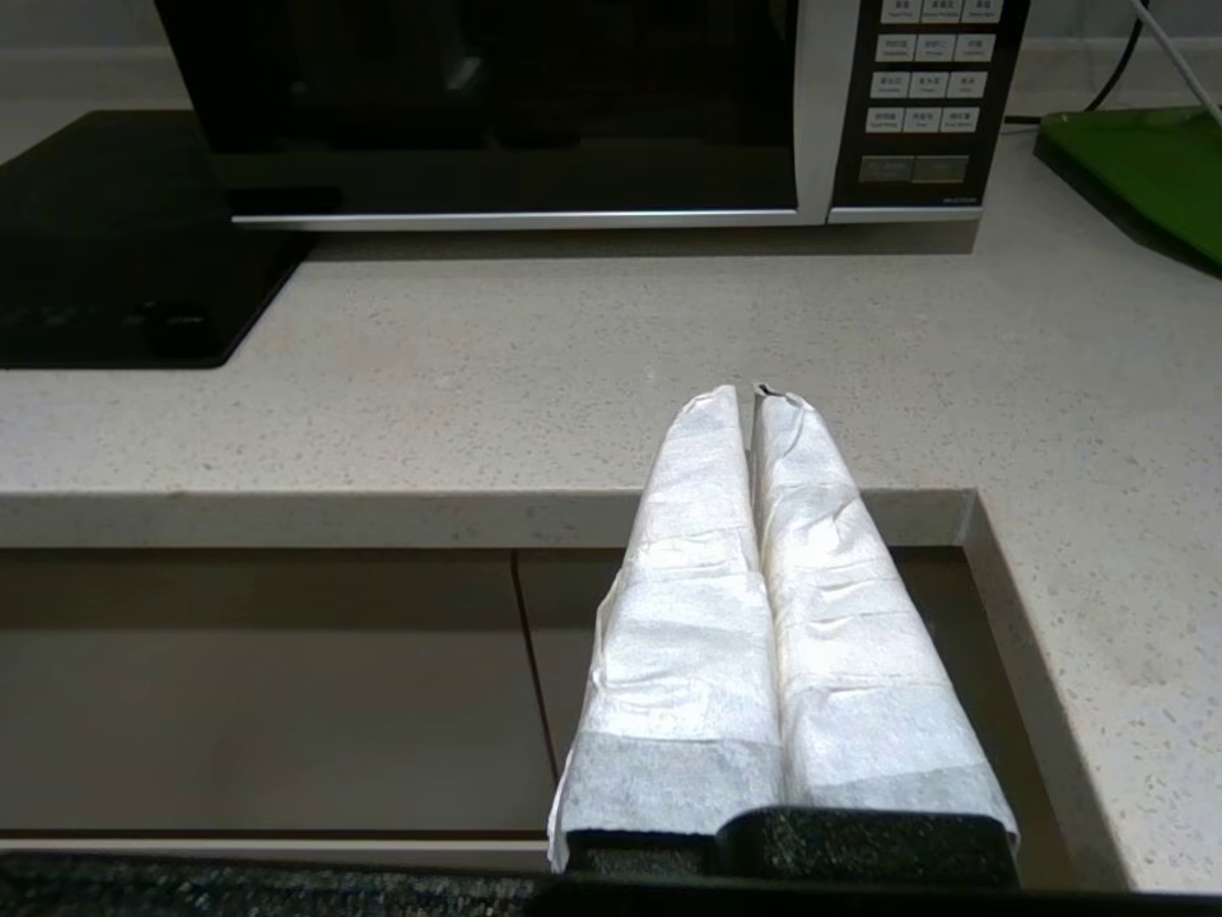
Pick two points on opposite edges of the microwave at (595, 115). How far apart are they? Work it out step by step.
Physical size: about 47.7 cm
Opposite edges: (197, 115), (1002, 115)
Size in pixels = 1002 - 197 = 805 px
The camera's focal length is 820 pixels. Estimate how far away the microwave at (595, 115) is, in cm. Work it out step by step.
Distance from the camera = focal length * physical size / size in pixels = 820 * 47.7 / 805 = 48.6 cm
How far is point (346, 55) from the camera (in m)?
0.465
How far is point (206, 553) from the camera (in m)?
0.435
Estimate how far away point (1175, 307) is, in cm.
50.1
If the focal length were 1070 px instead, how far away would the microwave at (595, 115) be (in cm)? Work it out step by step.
Distance from the camera = focal length * physical size / size in pixels = 1070 * 47.7 / 805 = 63.4 cm
